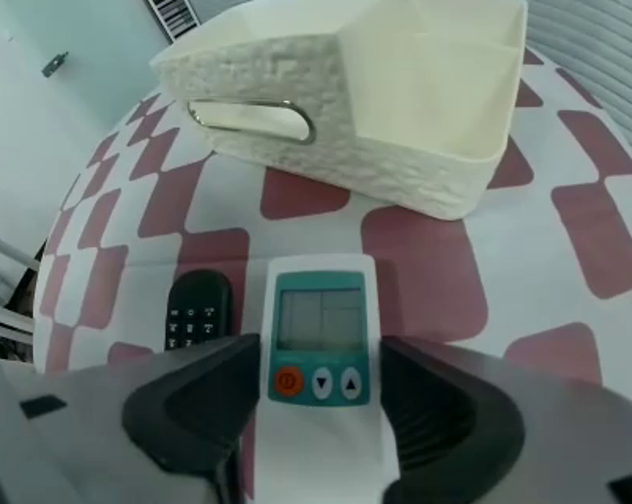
range to the black remote: 13.3 centimeters
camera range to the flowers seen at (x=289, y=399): flowers not found
cream basket pixel: (x=353, y=98)
pixel of the white remote control: (x=319, y=348)
point (x=479, y=19) depth estimate: 7.1 centimeters
depth of the checkered worktop seen at (x=448, y=265): 12.7 centimeters
depth to point (x=535, y=164): 13.2 centimeters
